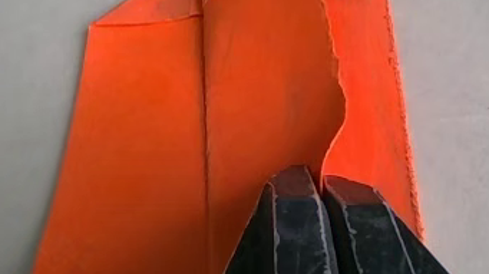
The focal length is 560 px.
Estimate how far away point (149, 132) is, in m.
0.121
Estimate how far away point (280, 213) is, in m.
0.077
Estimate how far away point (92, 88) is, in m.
0.130
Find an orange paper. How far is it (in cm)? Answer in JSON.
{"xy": [245, 68], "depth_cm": 12.2}
